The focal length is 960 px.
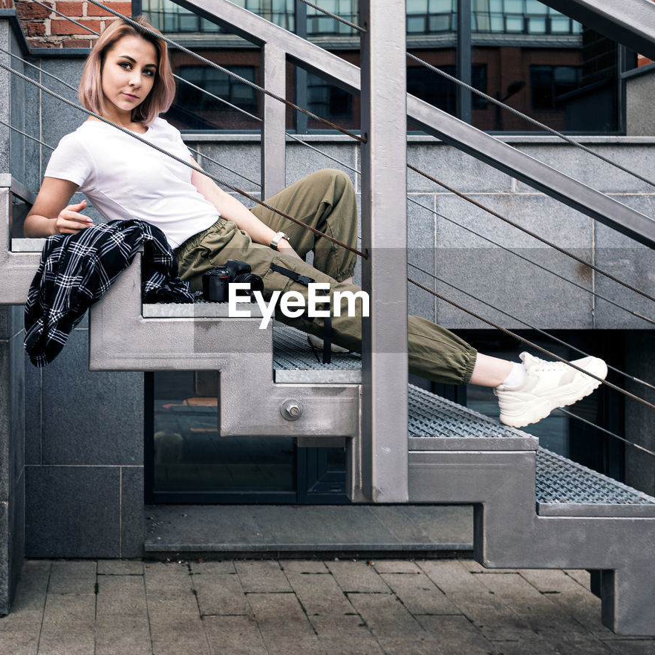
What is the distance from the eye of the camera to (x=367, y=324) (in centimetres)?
211

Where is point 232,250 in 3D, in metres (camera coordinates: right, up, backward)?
(-0.27, 0.22, -2.72)

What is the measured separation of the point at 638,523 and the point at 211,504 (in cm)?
336

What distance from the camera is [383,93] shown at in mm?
2065

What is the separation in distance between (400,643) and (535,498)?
1731 millimetres

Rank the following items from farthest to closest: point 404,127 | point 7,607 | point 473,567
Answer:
point 473,567, point 7,607, point 404,127

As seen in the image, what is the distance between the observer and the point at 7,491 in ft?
13.2

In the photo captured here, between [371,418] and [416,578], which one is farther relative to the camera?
[416,578]

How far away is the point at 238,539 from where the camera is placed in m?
4.84

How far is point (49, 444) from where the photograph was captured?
4679 mm

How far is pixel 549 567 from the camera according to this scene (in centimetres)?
217

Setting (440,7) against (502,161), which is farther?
(440,7)

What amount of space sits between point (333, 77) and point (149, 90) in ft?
2.45

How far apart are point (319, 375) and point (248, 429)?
0.21 meters

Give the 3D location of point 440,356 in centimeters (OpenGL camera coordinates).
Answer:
(29, -7, -251)

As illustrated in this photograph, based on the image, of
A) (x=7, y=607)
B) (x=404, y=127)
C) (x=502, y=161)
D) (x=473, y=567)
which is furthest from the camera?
(x=473, y=567)

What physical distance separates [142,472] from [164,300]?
97.0 inches

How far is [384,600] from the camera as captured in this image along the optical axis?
13.9 ft

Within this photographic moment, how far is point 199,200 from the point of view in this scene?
112 inches

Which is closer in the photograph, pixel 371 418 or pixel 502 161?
pixel 371 418

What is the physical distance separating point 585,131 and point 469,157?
83 cm

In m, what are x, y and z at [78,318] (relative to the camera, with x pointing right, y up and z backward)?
(-0.60, 0.02, -2.31)

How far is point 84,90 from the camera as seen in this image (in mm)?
2868
